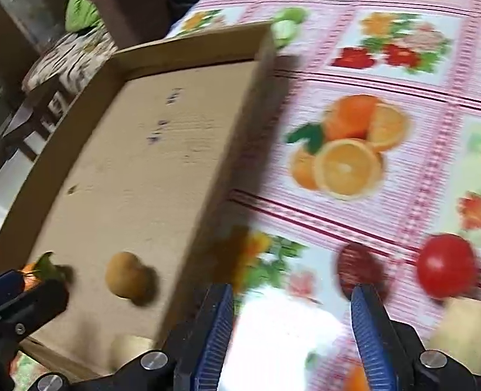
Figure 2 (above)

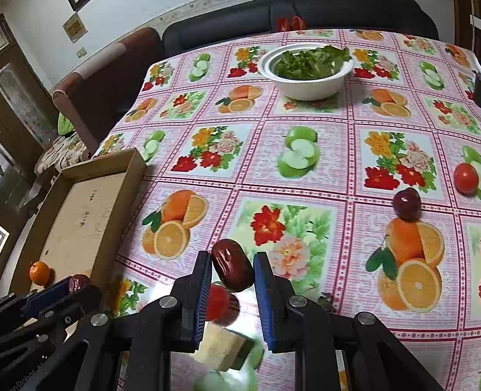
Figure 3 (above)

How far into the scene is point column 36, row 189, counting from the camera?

around 126.9 centimeters

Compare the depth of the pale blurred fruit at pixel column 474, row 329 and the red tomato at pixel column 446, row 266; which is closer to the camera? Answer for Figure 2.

the pale blurred fruit

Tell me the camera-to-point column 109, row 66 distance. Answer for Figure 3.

around 112.8 centimeters

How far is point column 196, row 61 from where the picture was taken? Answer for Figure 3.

around 46.4 centimeters

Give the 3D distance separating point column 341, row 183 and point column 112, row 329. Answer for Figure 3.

around 22.5 centimeters

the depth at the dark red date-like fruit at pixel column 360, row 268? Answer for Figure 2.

around 16.3 centimeters

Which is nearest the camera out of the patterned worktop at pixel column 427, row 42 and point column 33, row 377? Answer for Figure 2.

point column 33, row 377

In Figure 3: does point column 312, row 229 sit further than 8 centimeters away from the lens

yep

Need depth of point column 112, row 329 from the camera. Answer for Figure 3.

around 6.2 centimeters

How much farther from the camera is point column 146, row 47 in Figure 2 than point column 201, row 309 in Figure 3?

27.0 centimeters

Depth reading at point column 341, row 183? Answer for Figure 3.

around 22.0 centimeters

